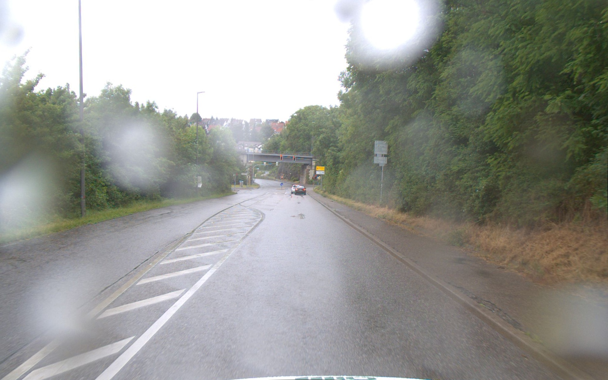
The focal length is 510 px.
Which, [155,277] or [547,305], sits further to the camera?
[155,277]

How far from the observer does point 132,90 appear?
105 ft

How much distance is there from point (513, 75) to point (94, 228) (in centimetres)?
1462

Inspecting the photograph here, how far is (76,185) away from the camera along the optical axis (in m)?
23.1

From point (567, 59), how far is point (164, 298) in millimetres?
8606

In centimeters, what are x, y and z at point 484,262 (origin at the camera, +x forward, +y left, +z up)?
(1089, -373, -153)

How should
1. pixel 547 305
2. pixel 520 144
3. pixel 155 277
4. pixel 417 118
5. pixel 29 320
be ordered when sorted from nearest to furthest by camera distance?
pixel 29 320 → pixel 547 305 → pixel 155 277 → pixel 520 144 → pixel 417 118

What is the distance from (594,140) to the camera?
10.5m

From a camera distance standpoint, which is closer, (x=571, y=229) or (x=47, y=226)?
(x=571, y=229)

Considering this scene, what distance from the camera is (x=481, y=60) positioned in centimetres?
1366

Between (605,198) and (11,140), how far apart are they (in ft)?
58.9

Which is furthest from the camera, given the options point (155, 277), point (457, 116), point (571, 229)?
point (457, 116)

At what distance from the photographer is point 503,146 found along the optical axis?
12908mm

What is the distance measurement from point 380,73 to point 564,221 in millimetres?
17649

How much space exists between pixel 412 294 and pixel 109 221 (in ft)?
55.7

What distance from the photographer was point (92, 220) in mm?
19933

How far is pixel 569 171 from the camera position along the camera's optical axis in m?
11.2

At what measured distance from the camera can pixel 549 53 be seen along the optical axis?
9.80m

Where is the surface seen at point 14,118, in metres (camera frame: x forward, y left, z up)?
(18.85, 10.86, 2.39)

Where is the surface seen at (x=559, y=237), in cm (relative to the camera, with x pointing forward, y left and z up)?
(1004, -492, -94)

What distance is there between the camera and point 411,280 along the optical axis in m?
8.43

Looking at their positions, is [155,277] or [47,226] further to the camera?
[47,226]

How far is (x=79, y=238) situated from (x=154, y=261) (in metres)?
5.20
